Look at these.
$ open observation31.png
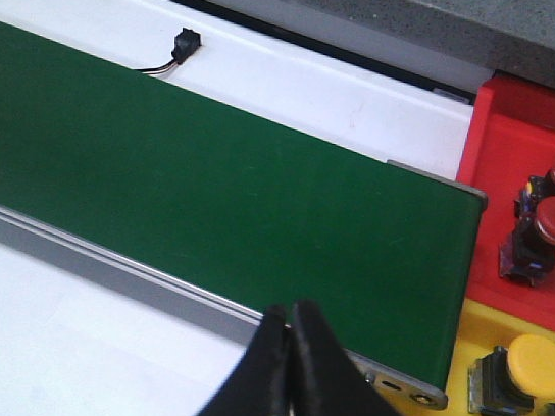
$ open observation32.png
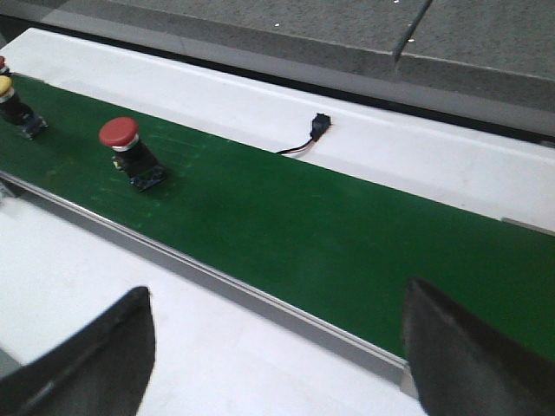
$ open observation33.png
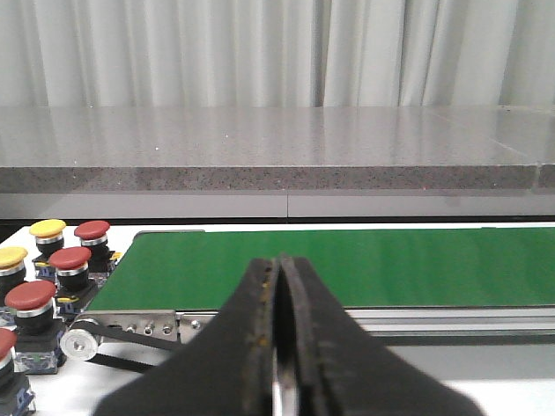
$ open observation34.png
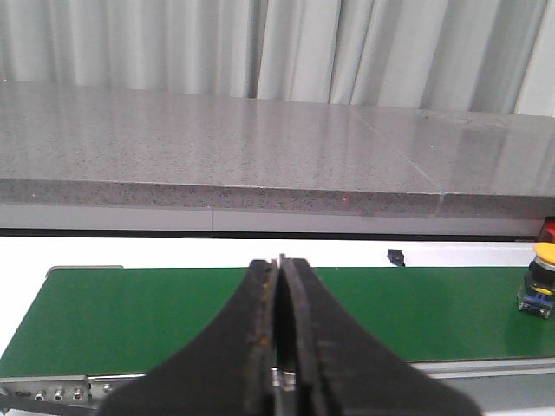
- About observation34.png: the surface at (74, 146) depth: 746 millimetres
